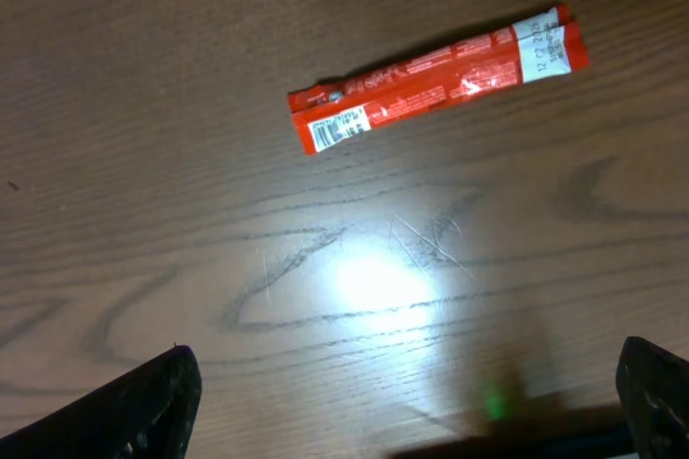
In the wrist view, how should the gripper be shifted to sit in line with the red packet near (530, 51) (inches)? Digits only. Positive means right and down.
[2.5, -2.6]
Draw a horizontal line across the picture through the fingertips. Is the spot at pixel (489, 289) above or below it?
above
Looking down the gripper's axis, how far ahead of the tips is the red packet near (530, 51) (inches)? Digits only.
6.1
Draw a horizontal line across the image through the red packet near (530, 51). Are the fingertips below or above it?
below
